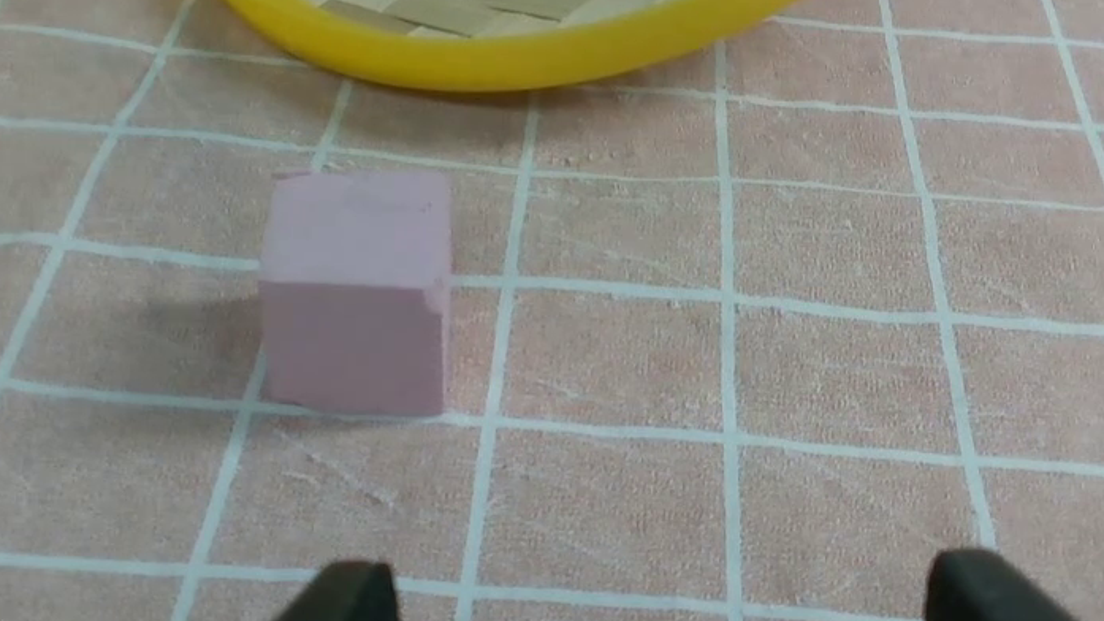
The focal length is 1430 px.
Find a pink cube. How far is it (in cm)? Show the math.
Location: (357, 238)
Endpoints: (355, 173), (355, 412)
Span in pixels = 412 − 173 = 239 px
Actual span ≈ 4.7 cm
Distance = focal length × actual span / span in pixels = 1430 × 4.7 / 239 = 28.1 cm
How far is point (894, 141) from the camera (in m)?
0.363
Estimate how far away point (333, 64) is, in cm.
36.3
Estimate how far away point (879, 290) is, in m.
0.322
